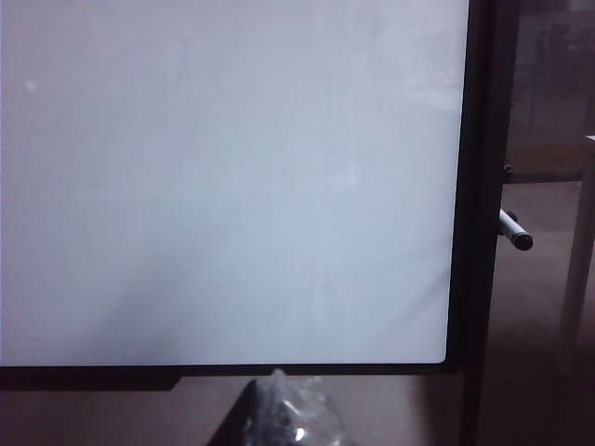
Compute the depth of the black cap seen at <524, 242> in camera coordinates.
Estimated at 374mm.
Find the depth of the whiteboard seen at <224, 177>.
I'd say 419mm.
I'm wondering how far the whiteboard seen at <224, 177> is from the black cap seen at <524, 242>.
That's roughly 283mm.
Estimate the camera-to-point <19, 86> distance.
Somewhere near 401mm.
